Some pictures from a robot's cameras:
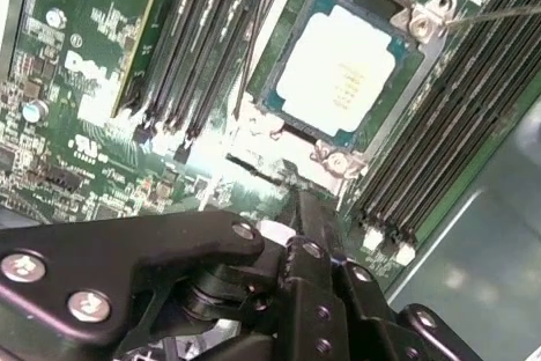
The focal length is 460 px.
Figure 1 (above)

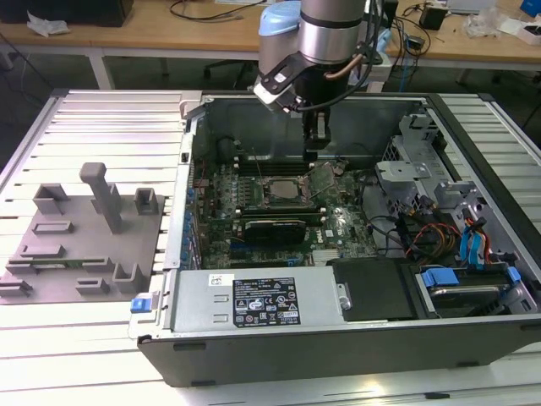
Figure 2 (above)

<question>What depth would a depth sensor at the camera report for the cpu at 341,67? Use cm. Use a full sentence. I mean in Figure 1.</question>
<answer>The cpu at 341,67 sits 20.3 cm from the camera.</answer>
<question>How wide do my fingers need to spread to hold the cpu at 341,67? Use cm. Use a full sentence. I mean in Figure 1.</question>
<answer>Measured across, the cpu at 341,67 comes to 4.4 cm.</answer>
